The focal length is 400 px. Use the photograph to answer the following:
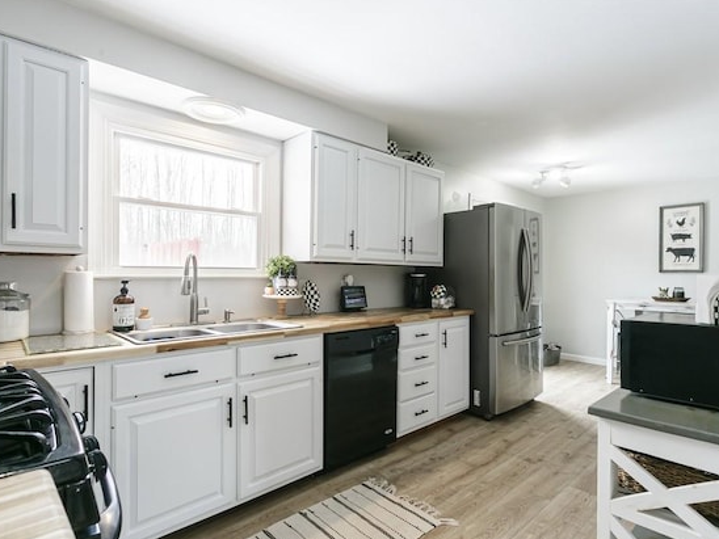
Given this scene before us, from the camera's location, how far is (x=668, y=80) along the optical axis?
251 cm

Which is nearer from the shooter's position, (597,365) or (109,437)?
(109,437)

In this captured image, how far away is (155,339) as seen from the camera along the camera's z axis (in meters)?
2.08

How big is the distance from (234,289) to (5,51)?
5.29 feet

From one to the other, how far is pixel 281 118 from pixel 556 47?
165cm

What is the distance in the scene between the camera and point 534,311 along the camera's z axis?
3.90 metres

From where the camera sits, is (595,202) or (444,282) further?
(595,202)

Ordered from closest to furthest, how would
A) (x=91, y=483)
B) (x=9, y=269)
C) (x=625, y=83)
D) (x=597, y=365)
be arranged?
(x=91, y=483) → (x=9, y=269) → (x=625, y=83) → (x=597, y=365)

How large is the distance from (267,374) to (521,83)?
7.83 ft

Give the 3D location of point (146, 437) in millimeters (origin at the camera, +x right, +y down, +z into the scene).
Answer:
(-924, 729, 1736)

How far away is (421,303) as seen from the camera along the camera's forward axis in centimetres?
381

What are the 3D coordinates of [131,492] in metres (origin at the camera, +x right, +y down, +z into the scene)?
(-0.97, 0.95, 1.70)

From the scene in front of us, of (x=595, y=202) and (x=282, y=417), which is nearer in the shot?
(x=282, y=417)

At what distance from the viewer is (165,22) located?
6.49 ft

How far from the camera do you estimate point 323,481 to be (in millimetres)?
2387

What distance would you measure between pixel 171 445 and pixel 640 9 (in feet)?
9.58

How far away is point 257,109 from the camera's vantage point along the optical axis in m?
2.50

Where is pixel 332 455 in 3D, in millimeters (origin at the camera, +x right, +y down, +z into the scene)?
(-164, 1138, 2438)

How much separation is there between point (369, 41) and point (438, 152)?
6.93 ft

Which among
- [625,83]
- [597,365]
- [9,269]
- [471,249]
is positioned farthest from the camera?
[597,365]

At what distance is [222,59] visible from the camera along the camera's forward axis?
2314 mm

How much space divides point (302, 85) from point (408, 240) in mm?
1491

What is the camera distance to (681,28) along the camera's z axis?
6.49 ft
